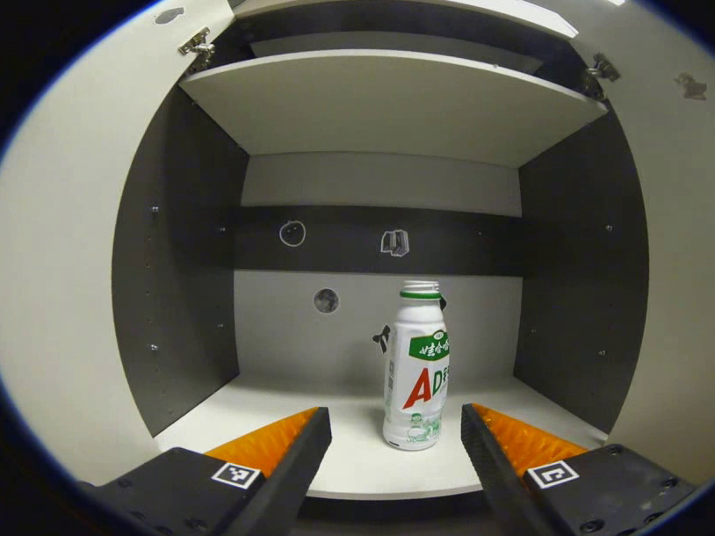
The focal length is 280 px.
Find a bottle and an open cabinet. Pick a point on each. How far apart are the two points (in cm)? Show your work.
Bottle: pixel (415, 370), depth ≈ 24.5 cm
Open cabinet: pixel (186, 248), depth ≈ 27.0 cm
Difference across the image ≈ 30.3 cm
Depth difference = 27.0 − 24.5 = 2.5 cm
Distance = √(difference across the image² + depth difference²) = √(30.3² + 2.5²) = 30.4 cm
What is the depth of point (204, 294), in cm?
31.8
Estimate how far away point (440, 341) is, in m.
0.251
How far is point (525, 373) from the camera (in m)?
0.426
